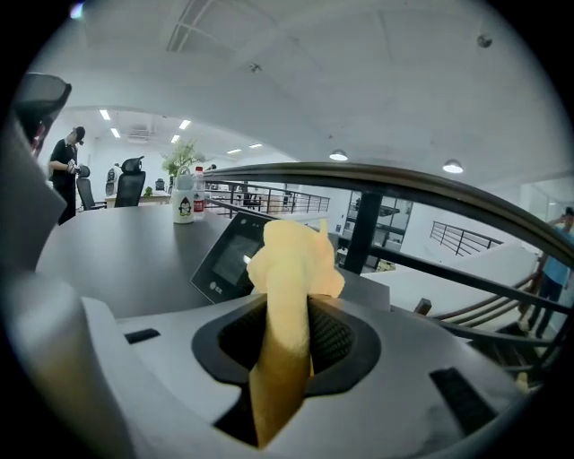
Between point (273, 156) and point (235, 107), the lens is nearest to point (235, 107).
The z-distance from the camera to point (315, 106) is 2.80 m.
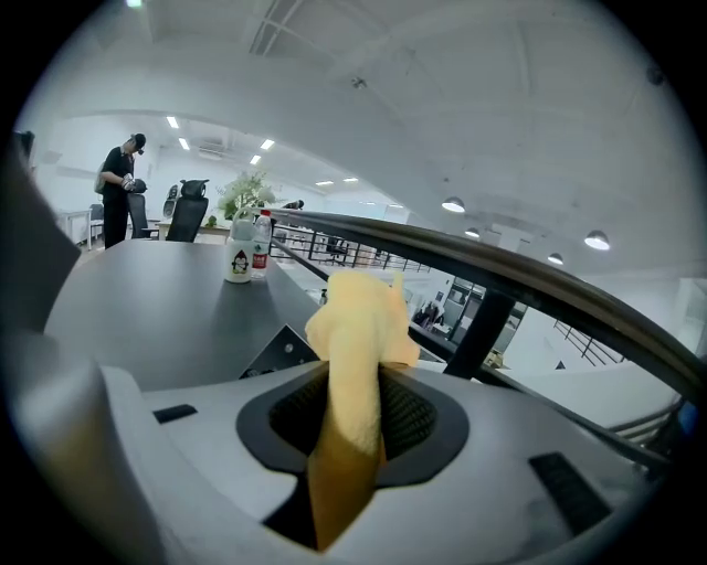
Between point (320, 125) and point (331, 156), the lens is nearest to point (320, 125).
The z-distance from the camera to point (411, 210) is 4.45 m.
